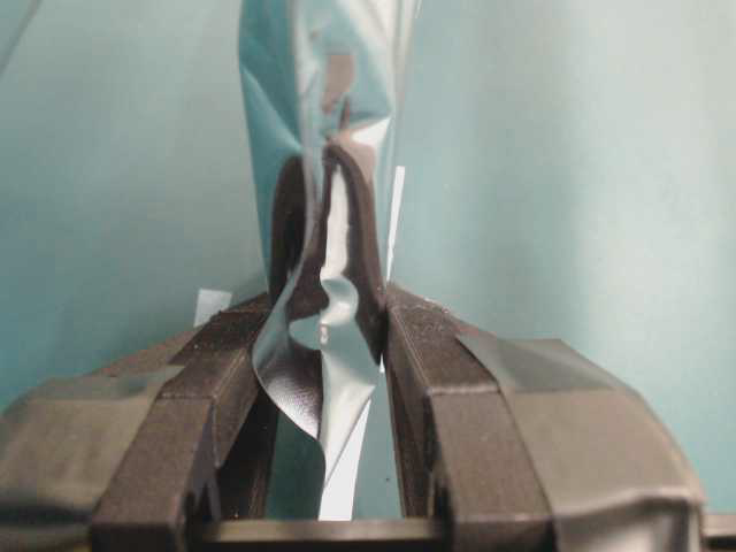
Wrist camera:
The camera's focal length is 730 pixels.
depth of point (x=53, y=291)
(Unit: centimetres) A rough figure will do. 15cm.
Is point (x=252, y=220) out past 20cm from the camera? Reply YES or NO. NO
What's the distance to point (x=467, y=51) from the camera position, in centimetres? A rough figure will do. The camera is 19cm from point (x=467, y=51).
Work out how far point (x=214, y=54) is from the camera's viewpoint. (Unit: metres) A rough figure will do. I'd say 0.19m.
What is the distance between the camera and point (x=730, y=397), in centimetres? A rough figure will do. 15cm from the camera.
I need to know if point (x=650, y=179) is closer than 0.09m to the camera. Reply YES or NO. NO
